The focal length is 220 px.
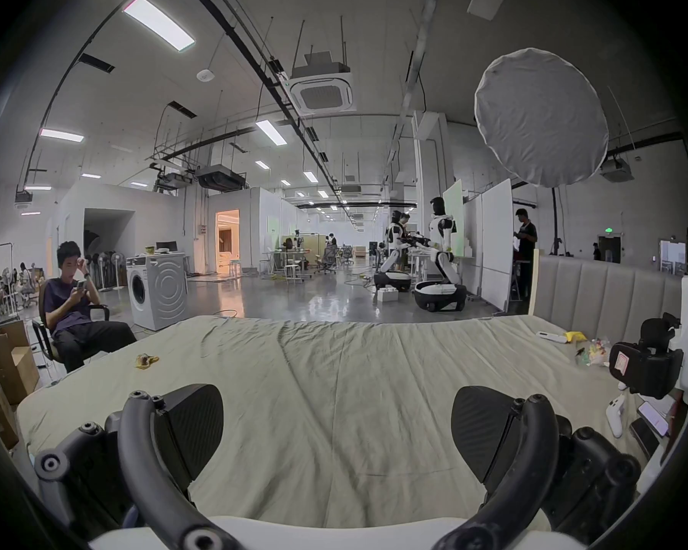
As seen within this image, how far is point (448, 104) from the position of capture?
14.222 feet

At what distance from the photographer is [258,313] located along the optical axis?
2932 mm

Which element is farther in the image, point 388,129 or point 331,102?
point 388,129

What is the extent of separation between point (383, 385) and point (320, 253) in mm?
6383

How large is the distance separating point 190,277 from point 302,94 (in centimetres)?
634.8

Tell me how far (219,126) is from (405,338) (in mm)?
6648

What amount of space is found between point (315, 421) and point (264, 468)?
15.1 cm

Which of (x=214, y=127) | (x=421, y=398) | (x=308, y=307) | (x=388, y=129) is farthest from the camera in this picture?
(x=388, y=129)

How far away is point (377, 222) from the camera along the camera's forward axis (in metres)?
7.209

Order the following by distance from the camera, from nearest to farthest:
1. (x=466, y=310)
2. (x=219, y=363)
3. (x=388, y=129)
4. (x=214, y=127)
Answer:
(x=219, y=363)
(x=466, y=310)
(x=214, y=127)
(x=388, y=129)

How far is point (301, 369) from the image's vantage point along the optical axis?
587 mm

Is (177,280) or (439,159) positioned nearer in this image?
(177,280)

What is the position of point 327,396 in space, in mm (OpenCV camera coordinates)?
(-38, 289, 463)

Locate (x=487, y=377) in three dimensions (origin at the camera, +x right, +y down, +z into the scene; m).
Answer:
(0.408, 0.286, 0.482)

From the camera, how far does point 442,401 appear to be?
0.421 metres

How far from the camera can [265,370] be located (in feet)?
1.850

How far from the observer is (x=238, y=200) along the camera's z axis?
650.4 cm

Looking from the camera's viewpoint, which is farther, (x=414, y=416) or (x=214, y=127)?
(x=214, y=127)

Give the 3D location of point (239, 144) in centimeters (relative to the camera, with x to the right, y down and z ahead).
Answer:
(-341.7, -437.8, 586.4)

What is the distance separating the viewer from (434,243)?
256.8 centimetres

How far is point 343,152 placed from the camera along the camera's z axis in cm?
692.4

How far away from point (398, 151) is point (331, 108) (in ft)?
13.590

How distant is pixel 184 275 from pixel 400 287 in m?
3.381
